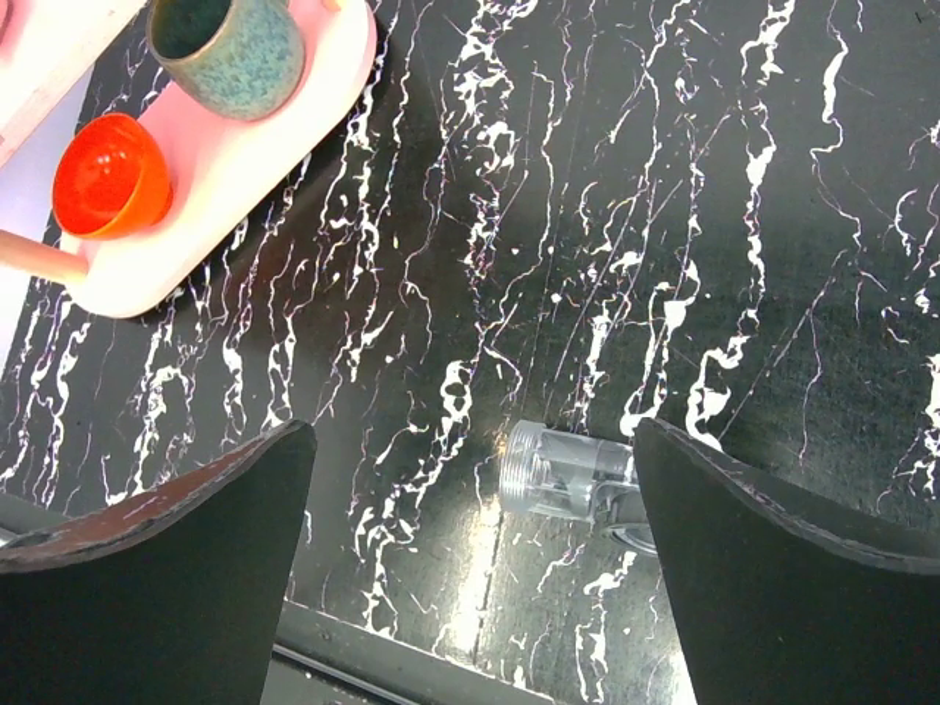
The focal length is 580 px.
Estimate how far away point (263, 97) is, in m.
0.464
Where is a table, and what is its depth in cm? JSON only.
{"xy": [588, 176], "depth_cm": 41.0}
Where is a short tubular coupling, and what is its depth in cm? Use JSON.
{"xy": [566, 473], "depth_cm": 33.6}
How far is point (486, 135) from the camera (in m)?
0.447
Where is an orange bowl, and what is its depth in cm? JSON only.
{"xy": [105, 174], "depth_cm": 50.7}
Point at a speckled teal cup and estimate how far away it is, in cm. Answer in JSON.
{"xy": [229, 53], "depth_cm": 42.5}
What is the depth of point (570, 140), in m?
0.420
